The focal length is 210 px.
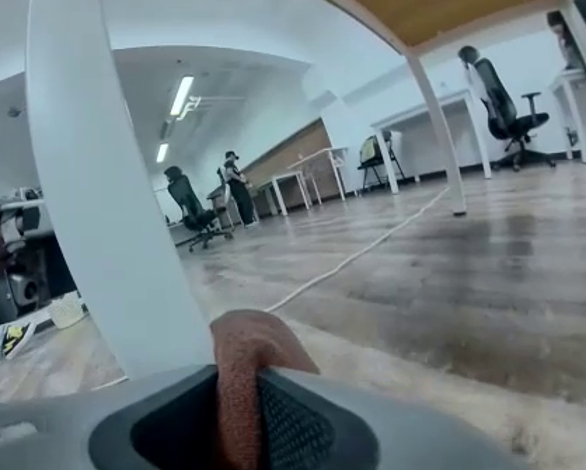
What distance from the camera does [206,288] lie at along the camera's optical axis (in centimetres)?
78.1

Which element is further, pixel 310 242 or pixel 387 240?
pixel 310 242

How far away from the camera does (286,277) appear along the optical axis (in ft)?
2.192

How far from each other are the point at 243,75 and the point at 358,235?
436.4 centimetres

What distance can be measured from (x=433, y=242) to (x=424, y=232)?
0.130 metres

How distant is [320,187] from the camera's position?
390.6cm

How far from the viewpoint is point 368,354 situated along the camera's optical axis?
0.895ft

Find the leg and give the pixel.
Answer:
[91,178]

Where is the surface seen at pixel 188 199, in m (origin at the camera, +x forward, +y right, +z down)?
(2.426, -1.279, -0.468)

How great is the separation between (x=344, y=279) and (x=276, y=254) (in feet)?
1.653

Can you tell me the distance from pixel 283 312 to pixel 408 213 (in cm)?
93.6

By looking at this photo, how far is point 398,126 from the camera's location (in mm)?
2170

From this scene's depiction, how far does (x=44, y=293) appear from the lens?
0.377 feet

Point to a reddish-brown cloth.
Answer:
(241,382)

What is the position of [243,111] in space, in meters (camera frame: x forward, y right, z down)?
(4.309, -0.973, -2.741)

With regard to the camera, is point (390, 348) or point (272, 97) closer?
point (390, 348)

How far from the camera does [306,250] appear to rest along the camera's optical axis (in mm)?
929

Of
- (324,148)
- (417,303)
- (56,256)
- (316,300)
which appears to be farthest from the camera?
(324,148)

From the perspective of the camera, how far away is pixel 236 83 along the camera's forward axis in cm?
390.5
